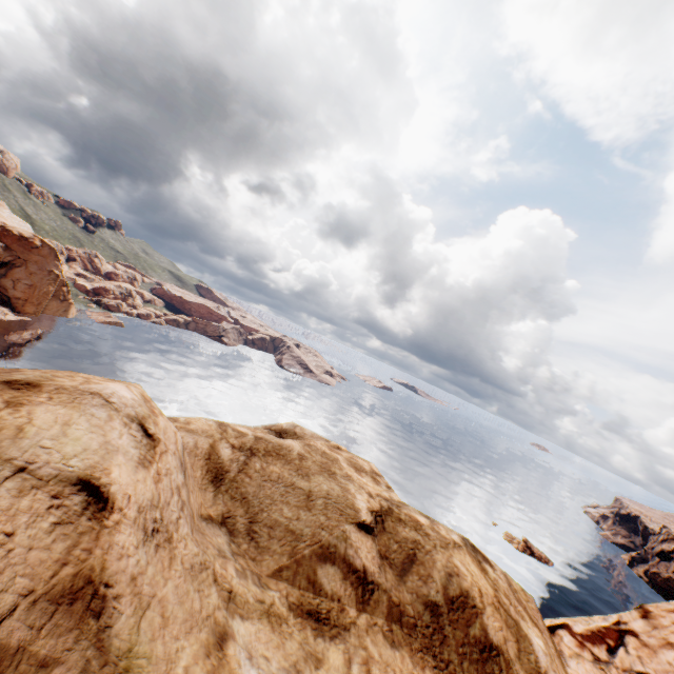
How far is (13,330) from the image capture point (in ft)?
246

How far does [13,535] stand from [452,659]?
3744 millimetres

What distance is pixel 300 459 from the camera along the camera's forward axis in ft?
17.3

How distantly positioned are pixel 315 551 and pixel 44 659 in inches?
97.5

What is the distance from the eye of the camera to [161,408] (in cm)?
6888

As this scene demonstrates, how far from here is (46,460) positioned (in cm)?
230

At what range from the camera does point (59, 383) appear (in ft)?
10.0

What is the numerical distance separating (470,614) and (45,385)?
15.5 feet

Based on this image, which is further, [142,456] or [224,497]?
[224,497]

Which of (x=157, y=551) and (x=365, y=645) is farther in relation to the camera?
(x=365, y=645)

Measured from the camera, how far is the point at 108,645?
6.05 ft

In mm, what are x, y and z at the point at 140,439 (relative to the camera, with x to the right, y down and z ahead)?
(-1803, 943, 3094)

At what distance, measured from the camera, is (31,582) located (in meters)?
1.74

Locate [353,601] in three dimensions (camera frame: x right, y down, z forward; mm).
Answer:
(164, 2657, 3381)

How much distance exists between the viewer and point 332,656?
9.20 feet

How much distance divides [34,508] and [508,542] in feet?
316

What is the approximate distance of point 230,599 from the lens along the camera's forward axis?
276cm

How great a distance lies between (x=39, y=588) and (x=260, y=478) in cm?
309

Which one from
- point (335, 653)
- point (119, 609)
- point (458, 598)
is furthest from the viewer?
point (458, 598)

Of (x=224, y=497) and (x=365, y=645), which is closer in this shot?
(x=365, y=645)

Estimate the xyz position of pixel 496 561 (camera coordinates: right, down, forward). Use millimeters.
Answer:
(31099, 43826, 65688)

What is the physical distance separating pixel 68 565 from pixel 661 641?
70.9 meters

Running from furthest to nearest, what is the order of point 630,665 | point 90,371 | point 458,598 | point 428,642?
point 90,371 → point 630,665 → point 458,598 → point 428,642
